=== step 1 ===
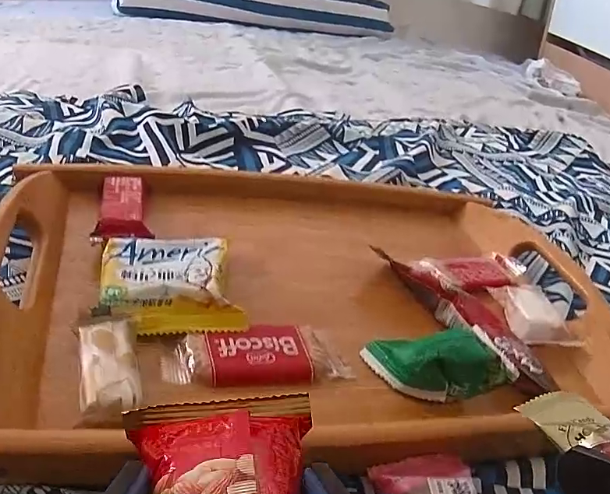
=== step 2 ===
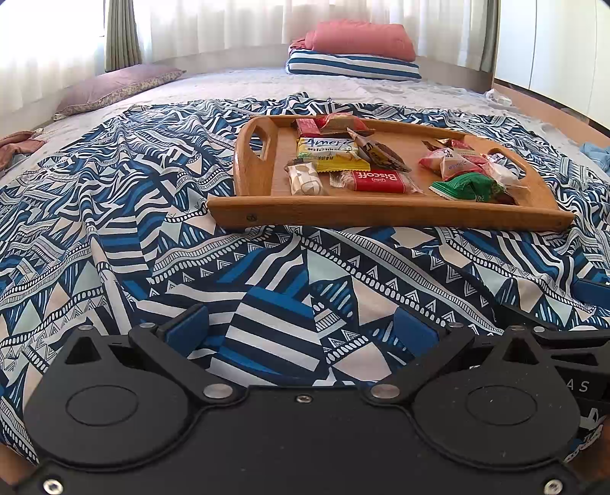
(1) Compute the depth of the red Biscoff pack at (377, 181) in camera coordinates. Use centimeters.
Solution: Depth: 25.2 cm.
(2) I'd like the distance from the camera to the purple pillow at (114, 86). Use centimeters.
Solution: Somewhere near 95.5 cm.
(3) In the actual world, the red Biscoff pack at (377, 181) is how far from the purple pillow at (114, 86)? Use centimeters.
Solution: Just about 134.7 cm.
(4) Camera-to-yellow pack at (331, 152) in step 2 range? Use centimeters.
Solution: Depth: 27.4 cm.
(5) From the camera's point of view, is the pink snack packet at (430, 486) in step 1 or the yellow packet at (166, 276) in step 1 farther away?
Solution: the yellow packet
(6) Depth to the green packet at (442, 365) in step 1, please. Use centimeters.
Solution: Maybe 26.3 cm.
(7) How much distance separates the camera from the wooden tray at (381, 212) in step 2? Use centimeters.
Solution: Close to 20.5 cm.
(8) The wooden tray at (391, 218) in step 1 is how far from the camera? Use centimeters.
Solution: About 44.5 cm from the camera.
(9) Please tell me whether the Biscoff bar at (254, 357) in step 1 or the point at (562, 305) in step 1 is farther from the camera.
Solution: It's the point at (562, 305) in step 1.
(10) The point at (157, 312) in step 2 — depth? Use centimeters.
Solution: Estimated at 14.4 cm.
